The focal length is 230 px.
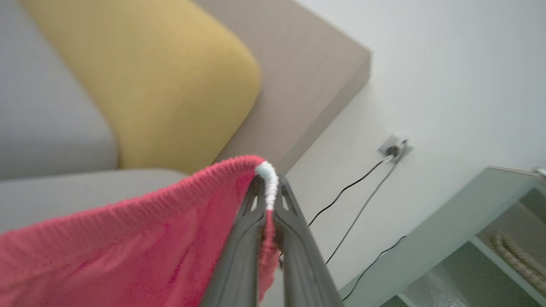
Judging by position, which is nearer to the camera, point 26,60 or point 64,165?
point 64,165

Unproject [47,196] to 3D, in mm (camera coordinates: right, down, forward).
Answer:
(-262, 50, 243)

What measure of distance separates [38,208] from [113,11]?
56.3 cm

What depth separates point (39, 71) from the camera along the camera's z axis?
42.8 cm

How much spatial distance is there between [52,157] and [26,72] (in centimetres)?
21.6

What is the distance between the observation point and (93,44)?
553mm

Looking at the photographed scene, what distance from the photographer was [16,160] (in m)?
0.29

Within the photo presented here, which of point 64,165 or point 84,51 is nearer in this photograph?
point 64,165

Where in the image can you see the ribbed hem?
[157, 196]

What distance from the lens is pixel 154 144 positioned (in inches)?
18.29

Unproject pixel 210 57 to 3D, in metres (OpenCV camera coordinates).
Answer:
(-0.127, -0.196, 0.462)

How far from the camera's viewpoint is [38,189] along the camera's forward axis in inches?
9.58

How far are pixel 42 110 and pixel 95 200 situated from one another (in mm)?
245

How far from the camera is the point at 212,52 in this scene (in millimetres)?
461

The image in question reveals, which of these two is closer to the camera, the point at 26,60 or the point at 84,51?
the point at 26,60

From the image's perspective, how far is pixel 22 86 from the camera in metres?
0.37

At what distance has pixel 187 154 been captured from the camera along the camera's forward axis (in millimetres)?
544

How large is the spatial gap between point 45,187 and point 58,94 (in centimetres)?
28.5
